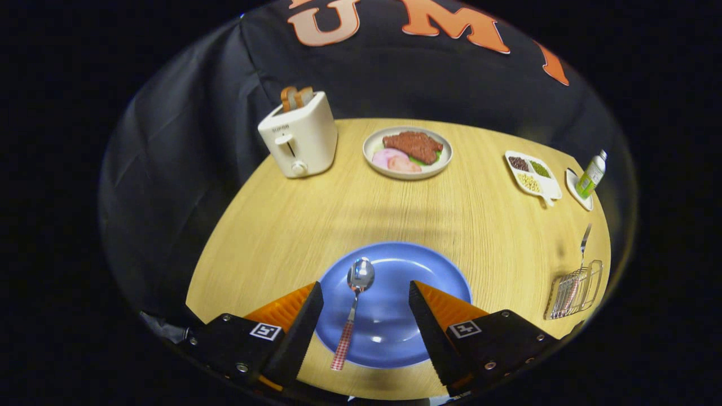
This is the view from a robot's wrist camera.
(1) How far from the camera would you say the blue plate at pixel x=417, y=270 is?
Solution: 22.9 centimetres.
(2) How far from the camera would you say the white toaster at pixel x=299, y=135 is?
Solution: 30.1 centimetres.
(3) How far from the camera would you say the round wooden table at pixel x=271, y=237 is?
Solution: 31.3 centimetres.
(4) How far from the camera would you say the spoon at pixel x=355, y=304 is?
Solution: 21.0 centimetres.
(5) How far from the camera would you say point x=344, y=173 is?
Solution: 39.0 centimetres.
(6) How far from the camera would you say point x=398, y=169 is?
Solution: 35.4 centimetres.
